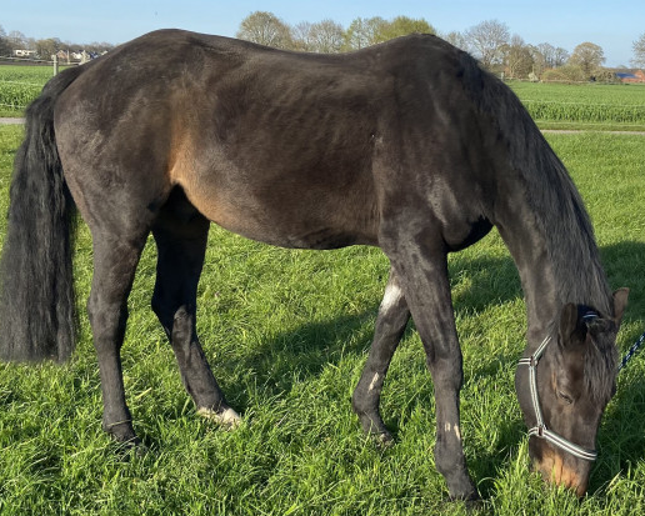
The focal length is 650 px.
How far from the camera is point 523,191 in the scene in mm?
2849

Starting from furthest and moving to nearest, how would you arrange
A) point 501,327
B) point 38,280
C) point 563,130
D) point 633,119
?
1. point 633,119
2. point 563,130
3. point 501,327
4. point 38,280

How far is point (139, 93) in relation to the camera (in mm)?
3181

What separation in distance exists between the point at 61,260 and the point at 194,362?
0.90 meters

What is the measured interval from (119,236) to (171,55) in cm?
94

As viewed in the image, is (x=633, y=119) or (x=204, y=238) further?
(x=633, y=119)

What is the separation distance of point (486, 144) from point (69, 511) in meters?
2.32

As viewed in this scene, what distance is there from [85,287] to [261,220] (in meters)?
2.69

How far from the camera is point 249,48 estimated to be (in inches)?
131

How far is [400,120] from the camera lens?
9.56 feet

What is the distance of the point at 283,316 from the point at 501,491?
7.68ft

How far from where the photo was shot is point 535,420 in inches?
109

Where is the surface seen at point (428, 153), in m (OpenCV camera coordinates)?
(0.46, -0.46, 2.84)

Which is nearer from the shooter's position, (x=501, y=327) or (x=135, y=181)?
(x=135, y=181)

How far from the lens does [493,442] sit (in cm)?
319

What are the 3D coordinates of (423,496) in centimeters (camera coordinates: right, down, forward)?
(44, 104, 286)

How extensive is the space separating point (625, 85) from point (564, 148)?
55939 millimetres

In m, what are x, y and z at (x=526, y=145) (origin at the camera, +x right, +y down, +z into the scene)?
(0.90, -0.50, 2.88)

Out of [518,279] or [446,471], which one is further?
[518,279]

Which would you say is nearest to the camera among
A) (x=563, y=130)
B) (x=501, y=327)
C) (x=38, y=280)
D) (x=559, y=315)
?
(x=559, y=315)

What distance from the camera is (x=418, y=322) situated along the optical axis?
115 inches

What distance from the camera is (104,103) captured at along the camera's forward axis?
10.5ft

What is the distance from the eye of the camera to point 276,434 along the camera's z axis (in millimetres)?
3221
